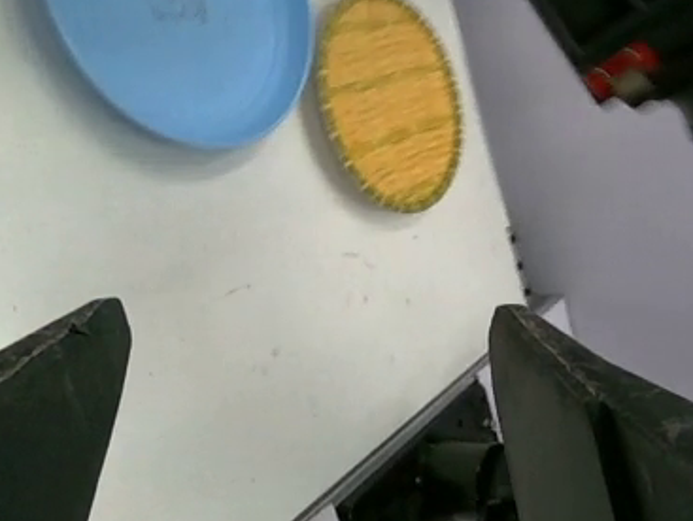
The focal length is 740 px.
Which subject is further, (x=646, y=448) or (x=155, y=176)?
(x=155, y=176)

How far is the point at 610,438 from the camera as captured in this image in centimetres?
8.7

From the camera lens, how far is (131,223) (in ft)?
1.362

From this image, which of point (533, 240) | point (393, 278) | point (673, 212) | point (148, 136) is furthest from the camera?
point (533, 240)

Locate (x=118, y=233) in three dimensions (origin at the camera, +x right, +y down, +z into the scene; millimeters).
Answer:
(-127, -15, 408)

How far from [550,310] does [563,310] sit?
0.071 feet

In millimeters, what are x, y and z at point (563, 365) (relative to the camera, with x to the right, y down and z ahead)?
(31, 15, 107)

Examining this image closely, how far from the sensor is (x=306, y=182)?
0.526 m

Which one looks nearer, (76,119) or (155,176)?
(76,119)

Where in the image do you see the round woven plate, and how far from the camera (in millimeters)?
(388, 97), 592 millimeters

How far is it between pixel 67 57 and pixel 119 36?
1.40 inches

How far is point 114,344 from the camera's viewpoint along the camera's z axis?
0.467ft

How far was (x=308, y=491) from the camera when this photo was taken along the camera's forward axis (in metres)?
0.501

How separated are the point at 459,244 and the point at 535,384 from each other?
21.97 inches

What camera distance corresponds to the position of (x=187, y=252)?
442 millimetres

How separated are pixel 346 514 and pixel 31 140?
324mm

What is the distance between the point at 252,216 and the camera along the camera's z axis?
48.4 centimetres

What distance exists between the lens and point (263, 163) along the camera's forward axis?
495 mm
